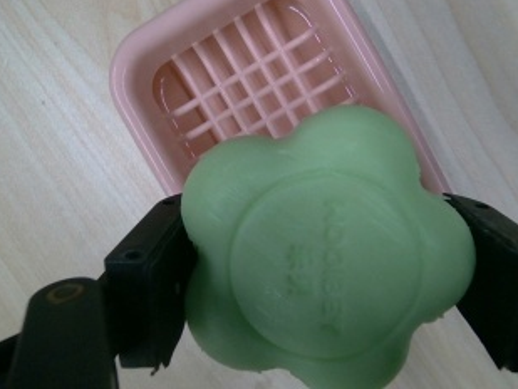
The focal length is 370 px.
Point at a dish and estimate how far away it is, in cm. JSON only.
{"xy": [255, 79], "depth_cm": 14.0}
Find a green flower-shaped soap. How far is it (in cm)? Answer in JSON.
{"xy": [322, 255], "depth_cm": 6.7}
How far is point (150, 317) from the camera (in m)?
0.066
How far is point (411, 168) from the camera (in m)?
0.072
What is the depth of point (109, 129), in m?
0.157
